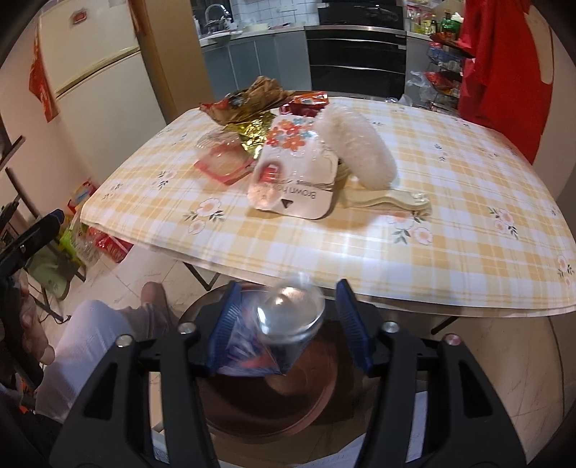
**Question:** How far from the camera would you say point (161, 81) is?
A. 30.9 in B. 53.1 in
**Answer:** A. 30.9 in

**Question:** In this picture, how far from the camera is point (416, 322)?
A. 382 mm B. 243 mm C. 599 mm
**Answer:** C. 599 mm

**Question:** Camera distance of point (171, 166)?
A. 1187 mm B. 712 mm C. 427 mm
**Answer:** C. 427 mm

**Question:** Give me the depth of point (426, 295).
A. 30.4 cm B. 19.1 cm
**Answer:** B. 19.1 cm

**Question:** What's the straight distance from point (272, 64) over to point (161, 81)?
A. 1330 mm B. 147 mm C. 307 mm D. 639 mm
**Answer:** A. 1330 mm

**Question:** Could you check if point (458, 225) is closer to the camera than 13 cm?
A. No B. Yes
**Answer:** A. No

